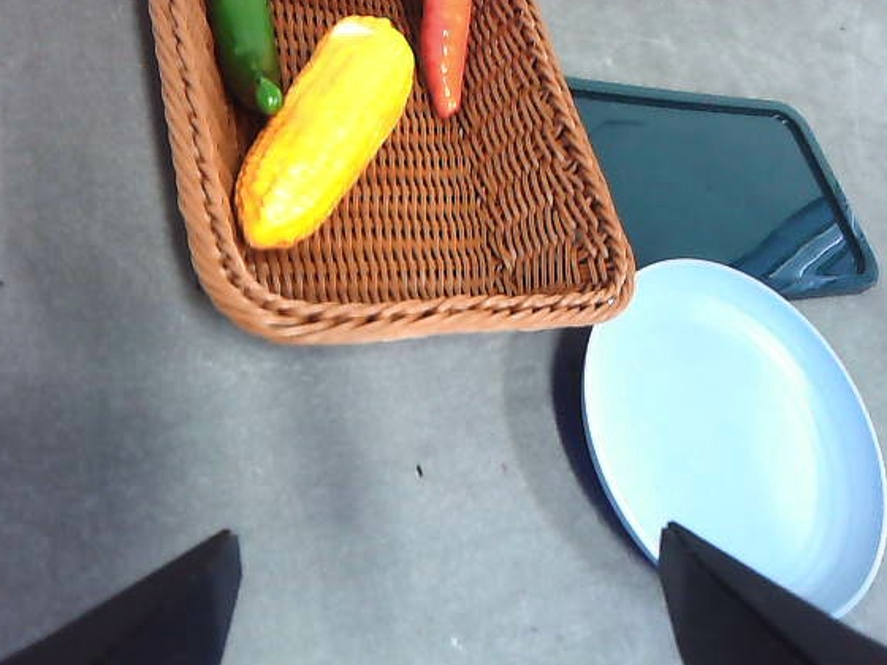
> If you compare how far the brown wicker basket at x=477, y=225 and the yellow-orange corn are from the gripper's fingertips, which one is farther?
The brown wicker basket
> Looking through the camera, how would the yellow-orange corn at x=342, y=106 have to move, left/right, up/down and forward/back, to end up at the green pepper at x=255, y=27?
Left by 4.5 cm; up by 4.7 cm; forward by 2.8 cm
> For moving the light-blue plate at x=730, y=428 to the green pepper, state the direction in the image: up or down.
Up
